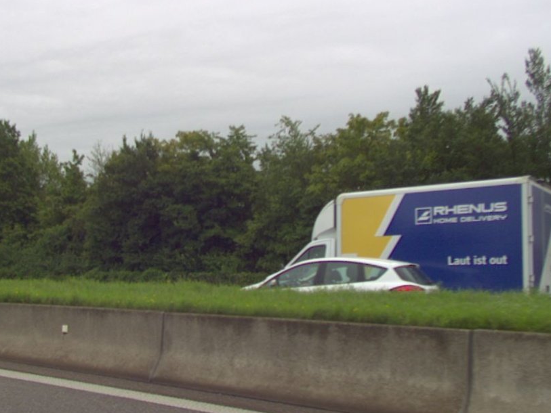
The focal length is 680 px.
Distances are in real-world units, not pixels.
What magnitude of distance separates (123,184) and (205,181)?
682 centimetres

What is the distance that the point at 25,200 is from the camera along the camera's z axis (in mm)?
63431

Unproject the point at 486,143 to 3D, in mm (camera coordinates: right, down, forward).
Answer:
(10714, -3144, 37955)

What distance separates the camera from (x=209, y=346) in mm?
7440

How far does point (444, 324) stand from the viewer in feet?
20.9

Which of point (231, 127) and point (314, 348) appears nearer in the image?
point (314, 348)

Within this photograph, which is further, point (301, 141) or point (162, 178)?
point (162, 178)

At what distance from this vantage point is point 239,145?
4926cm

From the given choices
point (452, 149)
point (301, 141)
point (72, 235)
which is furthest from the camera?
point (72, 235)

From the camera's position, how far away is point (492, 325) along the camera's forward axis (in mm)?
6207

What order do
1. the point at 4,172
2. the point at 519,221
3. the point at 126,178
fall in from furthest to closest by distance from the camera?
1. the point at 4,172
2. the point at 126,178
3. the point at 519,221

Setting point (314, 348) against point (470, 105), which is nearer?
point (314, 348)

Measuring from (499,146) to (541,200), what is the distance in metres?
24.1

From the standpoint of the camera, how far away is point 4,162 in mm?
64679

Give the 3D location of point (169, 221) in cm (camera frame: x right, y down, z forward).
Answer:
(-739, 94, 4634)

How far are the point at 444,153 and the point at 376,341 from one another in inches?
1383

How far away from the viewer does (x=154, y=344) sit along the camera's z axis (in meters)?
7.87

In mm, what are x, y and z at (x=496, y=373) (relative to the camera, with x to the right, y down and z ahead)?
(1796, 1355, 5935)

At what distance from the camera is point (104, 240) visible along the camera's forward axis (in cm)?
5015

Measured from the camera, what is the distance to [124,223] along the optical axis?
50.0m

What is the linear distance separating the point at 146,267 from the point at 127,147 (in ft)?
29.4

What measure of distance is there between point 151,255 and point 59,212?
14.0 metres

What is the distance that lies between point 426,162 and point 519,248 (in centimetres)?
2500
